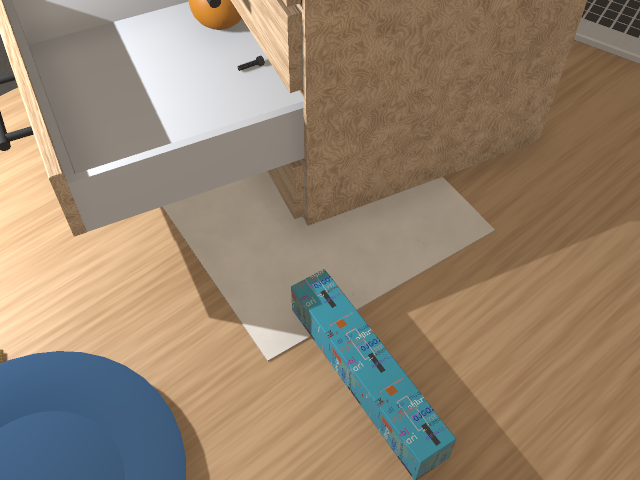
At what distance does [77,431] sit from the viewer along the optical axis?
66.8 cm

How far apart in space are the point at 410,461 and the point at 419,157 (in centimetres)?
32.3

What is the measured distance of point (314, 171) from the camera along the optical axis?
2.434 ft

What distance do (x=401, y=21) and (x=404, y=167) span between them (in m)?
0.198

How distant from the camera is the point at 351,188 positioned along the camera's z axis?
31.12 inches

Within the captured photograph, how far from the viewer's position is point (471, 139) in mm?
818

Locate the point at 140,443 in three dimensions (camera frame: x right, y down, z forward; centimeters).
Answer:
(-15.6, 17.7, 65.6)

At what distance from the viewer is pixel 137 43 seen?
83.2 centimetres

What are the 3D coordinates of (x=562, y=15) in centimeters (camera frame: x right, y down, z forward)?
(23.3, -21.6, 72.6)

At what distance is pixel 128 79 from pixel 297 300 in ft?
0.992

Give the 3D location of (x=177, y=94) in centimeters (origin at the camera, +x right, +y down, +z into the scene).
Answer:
(-14.8, -15.1, 78.4)

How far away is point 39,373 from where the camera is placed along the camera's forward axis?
2.268 ft

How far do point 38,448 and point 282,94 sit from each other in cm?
41.2

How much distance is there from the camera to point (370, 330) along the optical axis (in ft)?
2.236

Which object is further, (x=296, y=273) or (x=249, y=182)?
(x=249, y=182)

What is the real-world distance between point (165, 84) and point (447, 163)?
12.43 inches

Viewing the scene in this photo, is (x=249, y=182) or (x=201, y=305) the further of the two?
(x=249, y=182)

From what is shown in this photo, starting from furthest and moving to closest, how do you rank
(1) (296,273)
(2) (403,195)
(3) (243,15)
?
(2) (403,195), (1) (296,273), (3) (243,15)

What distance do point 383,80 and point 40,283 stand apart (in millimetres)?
398

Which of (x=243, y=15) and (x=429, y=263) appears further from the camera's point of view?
(x=429, y=263)

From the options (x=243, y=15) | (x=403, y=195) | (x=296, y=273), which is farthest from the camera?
(x=403, y=195)

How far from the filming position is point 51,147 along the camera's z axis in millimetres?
632

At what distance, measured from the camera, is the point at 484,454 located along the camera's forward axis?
2.172ft
